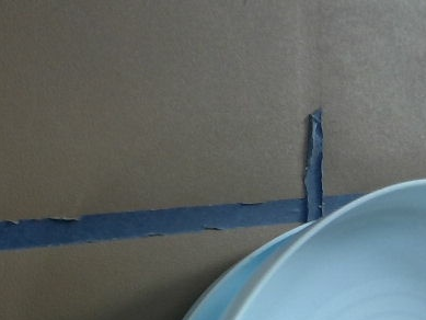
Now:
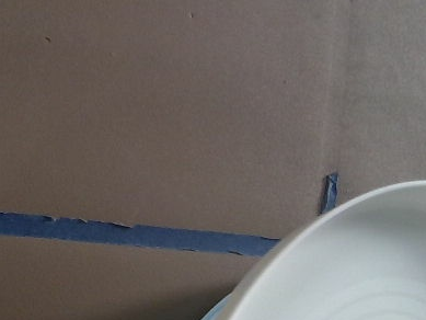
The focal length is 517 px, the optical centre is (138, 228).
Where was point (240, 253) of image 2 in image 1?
[218, 228]
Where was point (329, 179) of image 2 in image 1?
[312, 118]
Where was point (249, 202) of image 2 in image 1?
[220, 162]
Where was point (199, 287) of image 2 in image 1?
[174, 279]
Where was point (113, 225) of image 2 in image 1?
[53, 220]
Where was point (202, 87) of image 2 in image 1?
[141, 21]
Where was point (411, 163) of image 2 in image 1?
[402, 85]
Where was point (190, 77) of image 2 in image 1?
[123, 9]
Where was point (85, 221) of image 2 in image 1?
[16, 222]
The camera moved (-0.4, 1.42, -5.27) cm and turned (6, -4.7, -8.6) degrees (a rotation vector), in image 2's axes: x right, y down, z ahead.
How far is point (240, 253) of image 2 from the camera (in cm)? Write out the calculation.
Match in image 1: (218, 228)
Lens distortion: small
Without the rotation = (218, 228) rotated by (-6, 4.7, 8.6) degrees = (258, 298)
Parallax in y = 298 - 253 = 45 px
Pixels from centre = 298 - 228 = 70 px
Depth = (focal length * move down - pixels from centre * move ahead) / parallax = (517 * 1.42 - 70 * (-5.27)) / 45 = (734.14 - (-368.9)) / 45 = 1103.04 / 45 = 24.5 cm
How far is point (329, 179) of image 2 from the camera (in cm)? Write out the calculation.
Match in image 1: (312, 118)
Lens distortion: small
Without the rotation = (312, 118) rotated by (-6, 4.7, 8.6) degrees = (369, 202)
Parallax in x = 369 - 329 = 40 px
Pixels from centre = 369 - 138 = 231 px
Depth = (focal length * move right - pixels from centre * move ahead) / parallax = (517 * (-0.4) - 231 * (-5.27)) / 40 = (-206.8 - (-1217.37)) / 40 = 1010.57 / 40 = 25.3 cm
